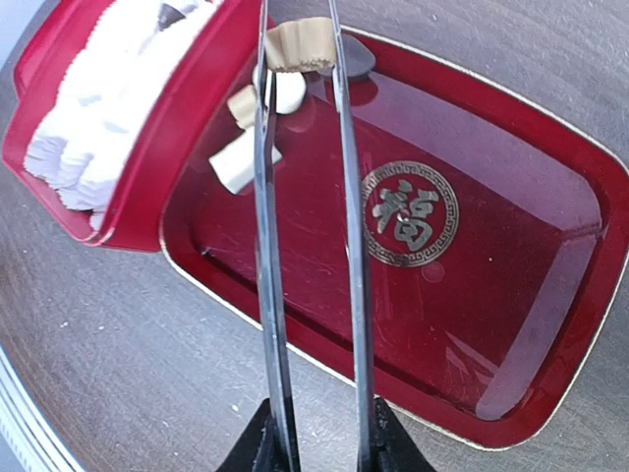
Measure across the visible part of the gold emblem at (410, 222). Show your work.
Real span ≈ 5.5 cm
Opposite edges: (410, 161), (410, 266)
Apparent span = 266 - 161 = 105 px
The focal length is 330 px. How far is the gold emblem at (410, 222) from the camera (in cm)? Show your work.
Depth = focal length · real span / apparent span = 330 · 5.5 / 105 = 17.3 cm
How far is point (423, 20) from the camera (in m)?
0.179
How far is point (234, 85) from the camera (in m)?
0.178
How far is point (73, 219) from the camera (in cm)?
16.7
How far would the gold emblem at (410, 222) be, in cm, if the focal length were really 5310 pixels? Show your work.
Depth = focal length · real span / apparent span = 5310 · 5.5 / 105 = 278.1 cm
